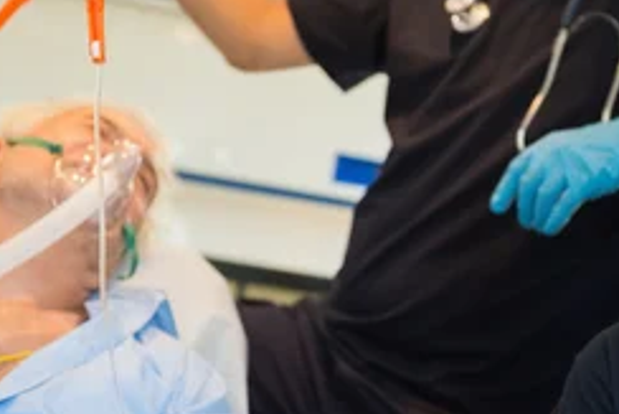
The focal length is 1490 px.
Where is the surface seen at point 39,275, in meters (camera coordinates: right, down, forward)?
(-0.36, 0.09, 2.03)

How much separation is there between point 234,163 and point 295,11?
196 centimetres

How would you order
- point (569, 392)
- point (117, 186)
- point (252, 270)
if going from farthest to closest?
1. point (252, 270)
2. point (117, 186)
3. point (569, 392)

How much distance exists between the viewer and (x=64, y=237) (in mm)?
2016

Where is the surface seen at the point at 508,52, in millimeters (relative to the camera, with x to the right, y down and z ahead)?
(309, -240, 2298)

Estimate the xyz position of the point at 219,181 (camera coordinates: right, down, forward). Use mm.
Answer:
(-264, -75, 4445)

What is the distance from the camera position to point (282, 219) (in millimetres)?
4620

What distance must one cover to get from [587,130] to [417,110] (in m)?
0.49

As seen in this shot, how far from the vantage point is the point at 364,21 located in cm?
248

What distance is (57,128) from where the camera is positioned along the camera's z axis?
2.12 m

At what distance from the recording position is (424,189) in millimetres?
2327

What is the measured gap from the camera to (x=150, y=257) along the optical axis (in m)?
2.34

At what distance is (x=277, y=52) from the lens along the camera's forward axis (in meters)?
2.51

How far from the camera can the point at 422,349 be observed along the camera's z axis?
2.30 meters

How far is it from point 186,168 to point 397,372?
2.21 m

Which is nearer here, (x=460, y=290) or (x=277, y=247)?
(x=460, y=290)

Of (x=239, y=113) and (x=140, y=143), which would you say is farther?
(x=239, y=113)

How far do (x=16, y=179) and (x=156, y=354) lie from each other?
1.04 ft

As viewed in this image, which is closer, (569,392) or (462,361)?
(569,392)

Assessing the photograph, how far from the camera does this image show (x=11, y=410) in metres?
1.78

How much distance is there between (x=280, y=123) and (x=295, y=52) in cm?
193

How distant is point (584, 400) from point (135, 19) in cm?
311

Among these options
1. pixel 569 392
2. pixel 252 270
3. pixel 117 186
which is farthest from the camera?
pixel 252 270
